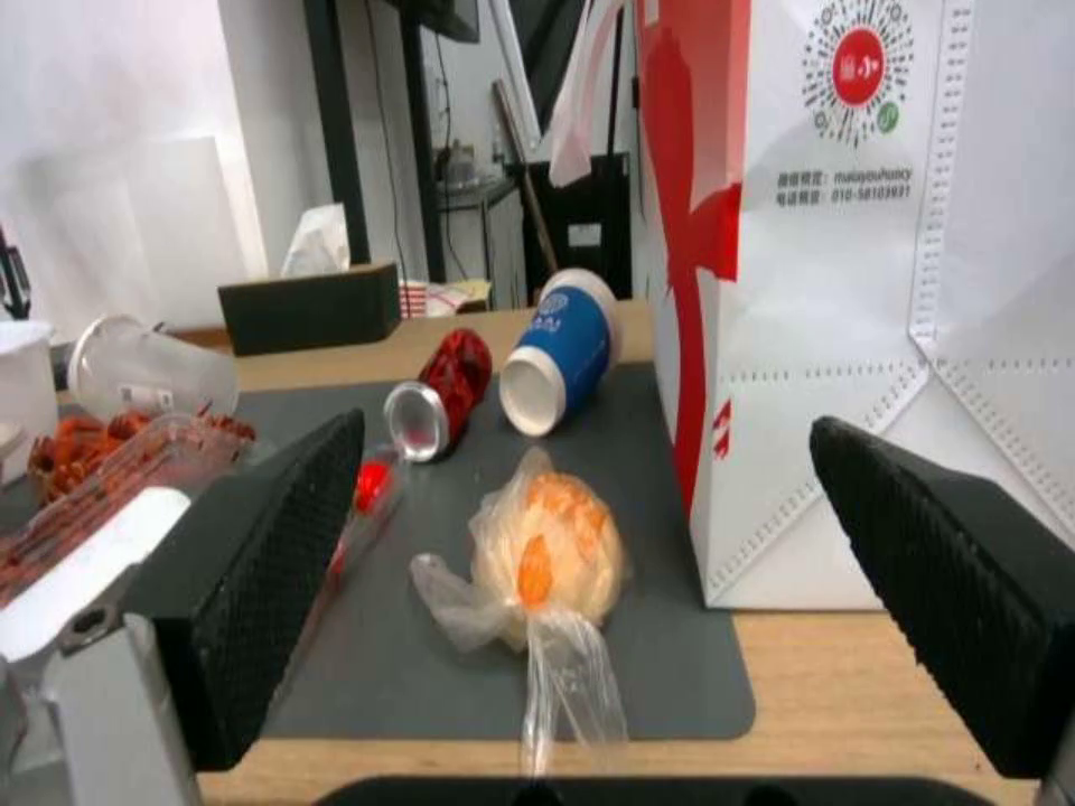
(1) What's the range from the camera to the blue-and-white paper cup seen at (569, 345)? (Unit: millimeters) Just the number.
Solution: 474
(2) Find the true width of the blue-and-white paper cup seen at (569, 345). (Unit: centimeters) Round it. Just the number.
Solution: 8
